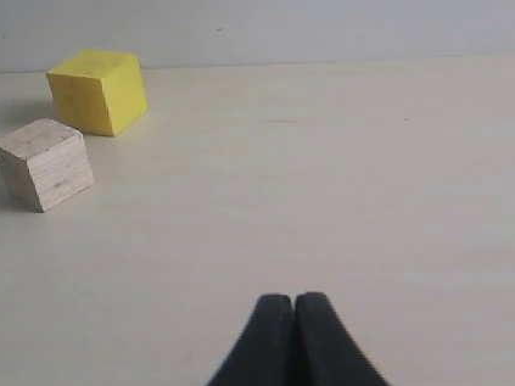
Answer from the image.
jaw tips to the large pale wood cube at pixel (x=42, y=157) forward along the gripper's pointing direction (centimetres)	33
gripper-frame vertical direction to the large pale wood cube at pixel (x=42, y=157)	down
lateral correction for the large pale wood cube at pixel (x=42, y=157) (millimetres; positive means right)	-181
